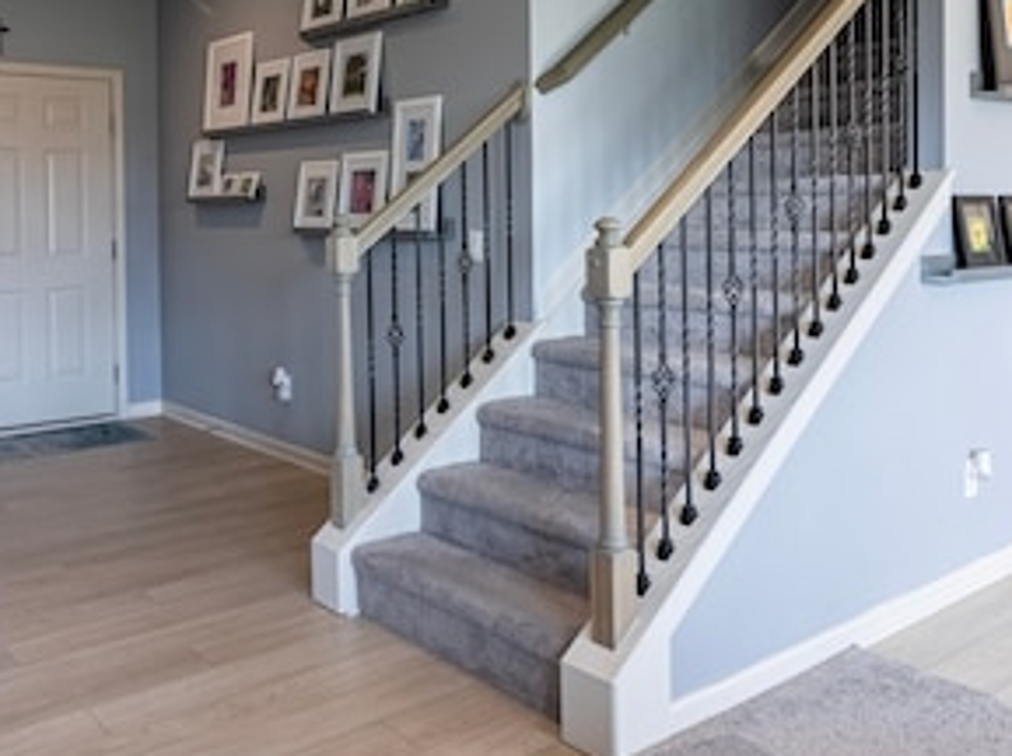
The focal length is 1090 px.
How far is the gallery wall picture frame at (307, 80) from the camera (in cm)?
492.6
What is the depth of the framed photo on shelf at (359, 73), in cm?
462.1
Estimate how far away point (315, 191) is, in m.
4.906
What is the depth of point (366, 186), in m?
4.621
